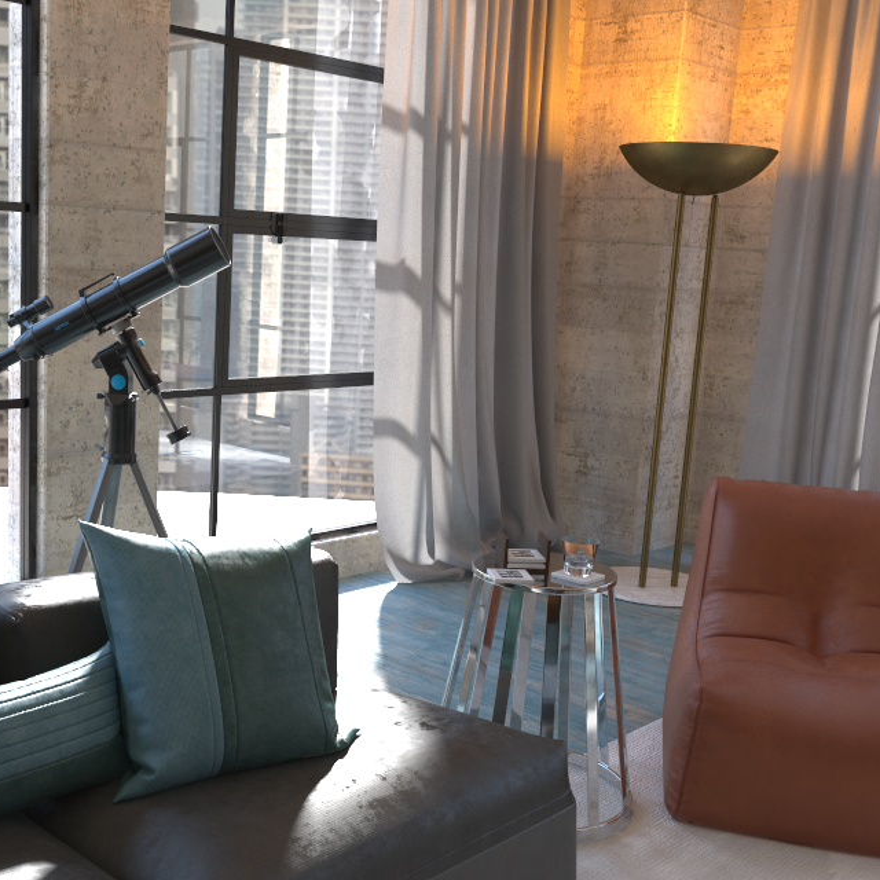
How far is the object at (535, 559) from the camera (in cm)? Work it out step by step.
Opposite edges: (485, 573), (605, 574)
Actual size ~ 29.5 cm
Apparent size = sqrt((605 - 485)**2 + (574 - 573)**2) = 120 px
Focal length ~ 1220 px
Depth = focal length * actual size / apparent size = 1220 * 29.5 / 120 = 299.9 cm
